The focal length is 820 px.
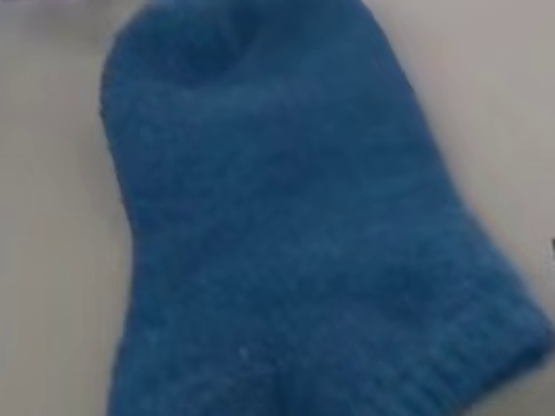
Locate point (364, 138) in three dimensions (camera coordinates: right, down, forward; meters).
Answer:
(0.021, -0.017, 0.202)

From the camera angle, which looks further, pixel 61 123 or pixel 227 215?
pixel 61 123

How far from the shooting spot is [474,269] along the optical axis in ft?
0.556

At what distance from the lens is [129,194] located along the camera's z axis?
0.703ft

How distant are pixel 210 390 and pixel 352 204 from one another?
0.178ft

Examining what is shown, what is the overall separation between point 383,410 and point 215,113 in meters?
0.097

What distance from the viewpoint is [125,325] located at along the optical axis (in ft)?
0.632

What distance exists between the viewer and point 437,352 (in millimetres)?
160

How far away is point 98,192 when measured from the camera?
22.9 cm

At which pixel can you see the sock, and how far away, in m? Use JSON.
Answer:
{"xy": [277, 298], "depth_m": 0.180}

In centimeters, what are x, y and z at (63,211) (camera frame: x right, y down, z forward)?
(-6.1, 0.1, 22.8)

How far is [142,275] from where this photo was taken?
198 millimetres

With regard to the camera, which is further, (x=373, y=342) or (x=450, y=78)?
(x=450, y=78)

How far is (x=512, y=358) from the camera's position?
157 mm

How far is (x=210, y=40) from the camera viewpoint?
0.235 meters

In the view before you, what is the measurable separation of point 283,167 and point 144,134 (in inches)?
1.70

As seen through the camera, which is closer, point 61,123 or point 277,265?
point 277,265

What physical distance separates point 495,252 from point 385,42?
7.5 cm
